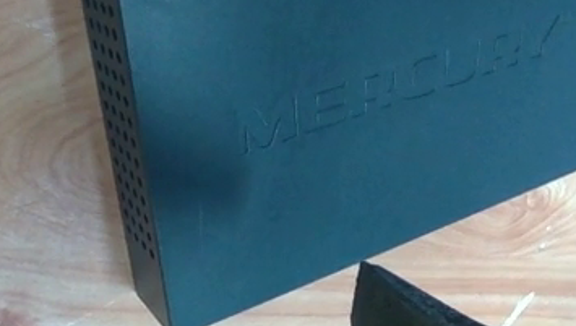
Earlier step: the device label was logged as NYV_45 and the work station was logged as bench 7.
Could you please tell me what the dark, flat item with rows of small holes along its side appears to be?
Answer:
A metal device casing
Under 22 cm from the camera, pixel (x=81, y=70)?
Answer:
Yes.
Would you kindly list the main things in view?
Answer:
Dark Mercury-branded metal box, wood-grain surface, black object at the bottom edge
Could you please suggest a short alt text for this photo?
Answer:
Dark Mercury device on a wood-grain surface
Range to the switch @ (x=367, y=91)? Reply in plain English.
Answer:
Close to 18.3 cm.
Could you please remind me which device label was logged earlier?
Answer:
NYV_45
